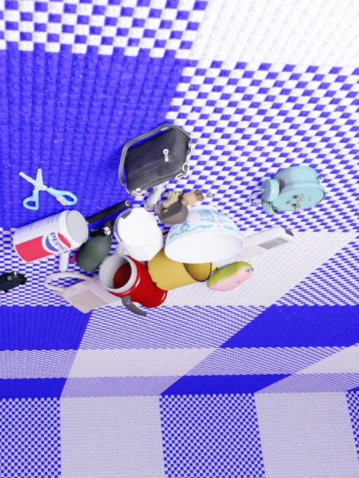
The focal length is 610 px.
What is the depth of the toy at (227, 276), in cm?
139.3
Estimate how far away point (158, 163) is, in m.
0.86
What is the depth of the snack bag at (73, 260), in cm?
132.6
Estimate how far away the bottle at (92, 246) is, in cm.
118.7
